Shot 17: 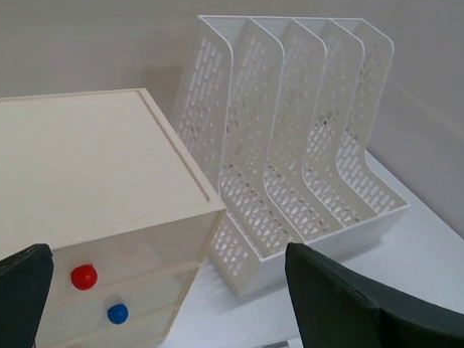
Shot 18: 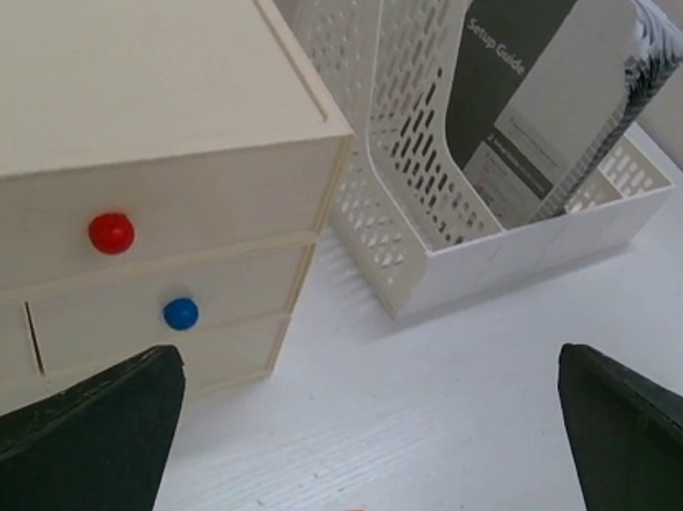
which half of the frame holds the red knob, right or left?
left
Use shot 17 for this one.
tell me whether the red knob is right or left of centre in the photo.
left
